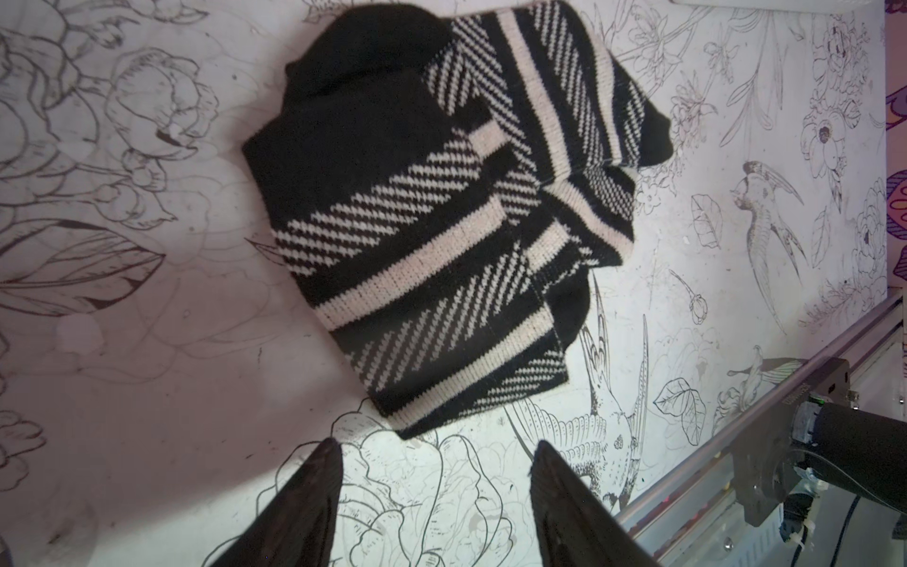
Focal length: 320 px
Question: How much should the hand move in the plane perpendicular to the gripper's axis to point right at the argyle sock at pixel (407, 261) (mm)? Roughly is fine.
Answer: Left: 10 millimeters, up: 44 millimeters

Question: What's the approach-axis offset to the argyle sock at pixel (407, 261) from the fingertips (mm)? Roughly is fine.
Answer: 37 millimeters

